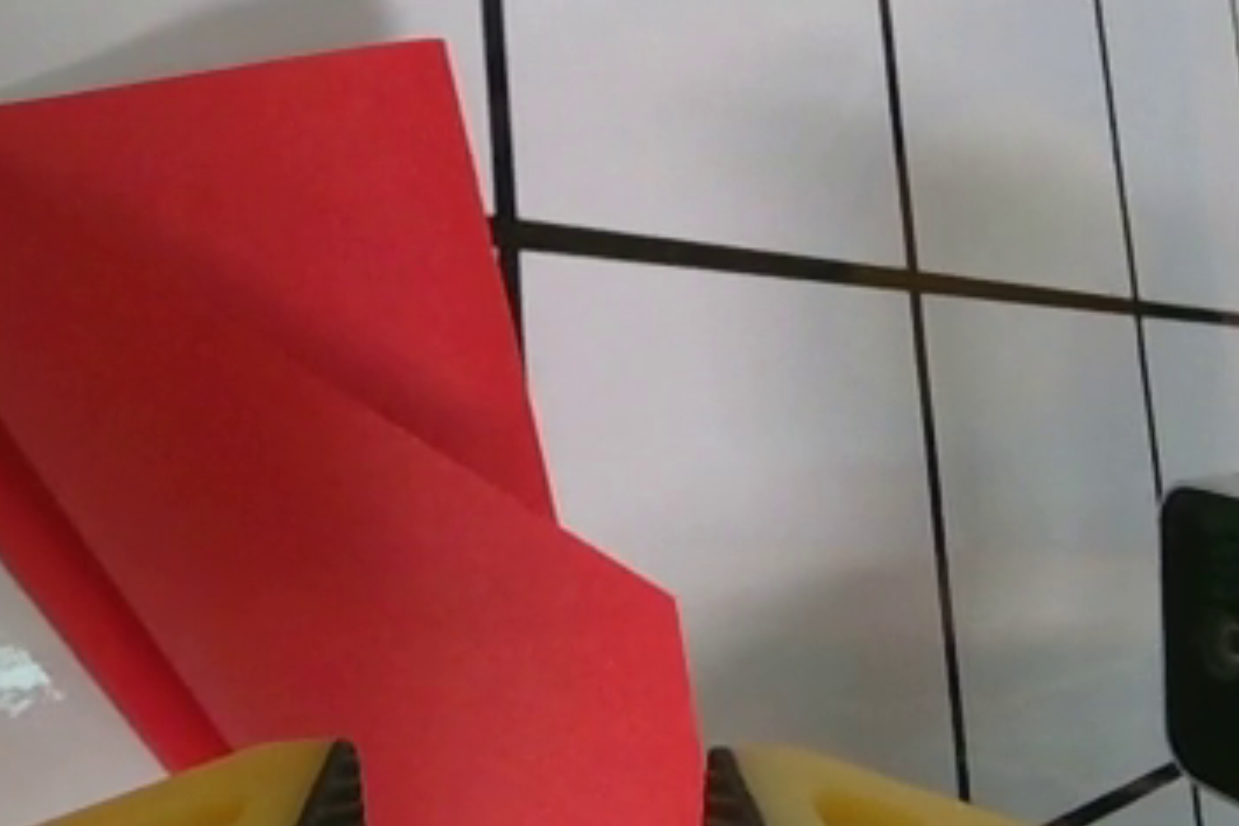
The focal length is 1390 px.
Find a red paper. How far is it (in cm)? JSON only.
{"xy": [183, 330], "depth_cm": 12.2}
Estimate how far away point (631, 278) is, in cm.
19.0
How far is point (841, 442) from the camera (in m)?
0.22
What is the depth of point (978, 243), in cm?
26.4
